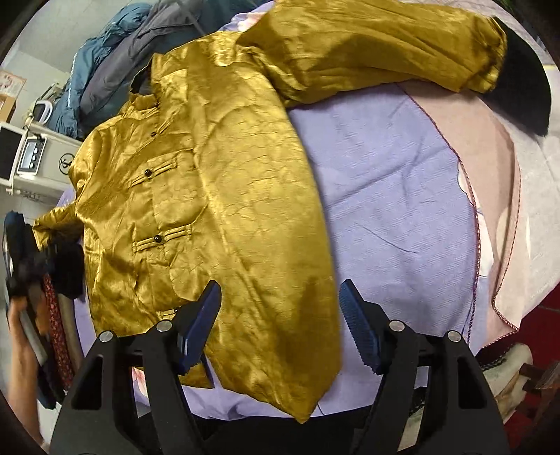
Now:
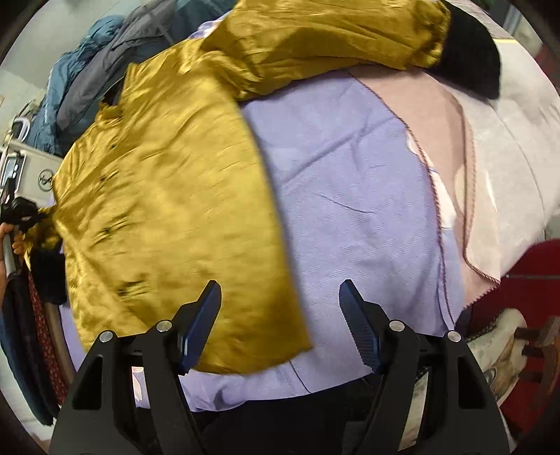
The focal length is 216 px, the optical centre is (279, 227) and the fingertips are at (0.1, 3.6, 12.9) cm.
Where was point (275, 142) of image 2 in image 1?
[321, 161]
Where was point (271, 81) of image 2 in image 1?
[317, 91]
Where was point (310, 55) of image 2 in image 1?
[363, 65]
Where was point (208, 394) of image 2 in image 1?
[223, 406]
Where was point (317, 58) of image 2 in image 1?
[370, 70]
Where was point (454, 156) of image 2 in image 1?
[500, 198]
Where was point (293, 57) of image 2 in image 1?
[344, 66]
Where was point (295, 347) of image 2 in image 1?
[325, 371]
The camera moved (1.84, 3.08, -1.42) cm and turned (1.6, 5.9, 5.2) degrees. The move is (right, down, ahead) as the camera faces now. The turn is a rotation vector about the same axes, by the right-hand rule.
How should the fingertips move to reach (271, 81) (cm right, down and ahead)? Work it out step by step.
In image 1: (317, 91)
Lens distortion: too large to triangulate
Depth by eye ≈ 22.6 cm
Right of the camera ≈ -1.1 cm
Down from the camera ≈ -18.4 cm
Offset = (right, down, depth) - fingertips = (-1.1, -18.4, 22.6) - (0.1, 3.6, 12.9) = (-1.2, -22.0, 9.7) cm
Between the fingers? no
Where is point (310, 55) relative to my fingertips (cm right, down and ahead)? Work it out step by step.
In image 1: (363, 65)
Lens distortion: too large to triangulate
Depth by eye ≈ 19.6 cm
Right of the camera ≈ 3.7 cm
Down from the camera ≈ -20.7 cm
Offset = (right, down, depth) - fingertips = (3.7, -20.7, 19.6) - (0.1, 3.6, 12.9) = (3.6, -24.3, 6.7) cm
Between the fingers? no
